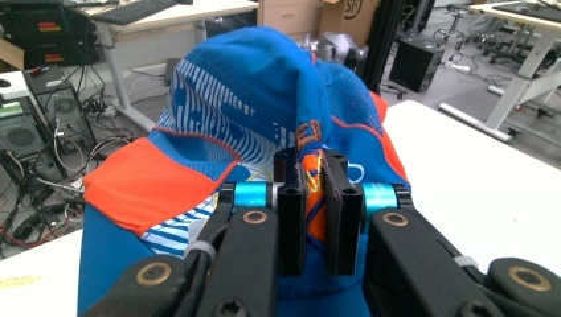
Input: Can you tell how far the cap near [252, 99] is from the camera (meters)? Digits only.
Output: 0.160
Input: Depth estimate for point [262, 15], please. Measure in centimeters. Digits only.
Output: 269.9
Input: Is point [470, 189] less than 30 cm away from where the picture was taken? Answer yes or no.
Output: no
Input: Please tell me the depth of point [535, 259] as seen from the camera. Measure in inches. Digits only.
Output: 16.2
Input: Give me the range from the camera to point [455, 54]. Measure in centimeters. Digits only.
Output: 334.0
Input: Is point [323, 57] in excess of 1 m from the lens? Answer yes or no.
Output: yes
